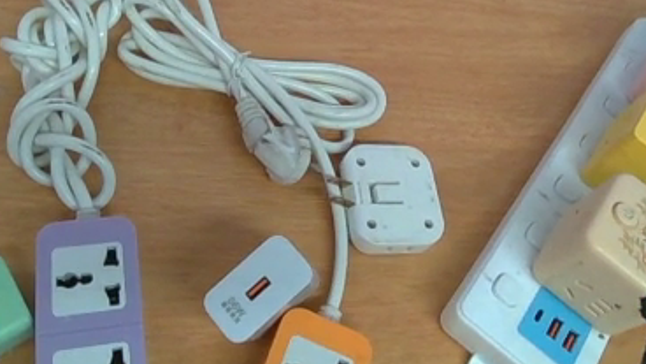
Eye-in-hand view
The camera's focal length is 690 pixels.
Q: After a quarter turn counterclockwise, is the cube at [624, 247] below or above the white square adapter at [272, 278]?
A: above
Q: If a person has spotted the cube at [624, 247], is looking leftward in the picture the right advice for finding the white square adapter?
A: yes
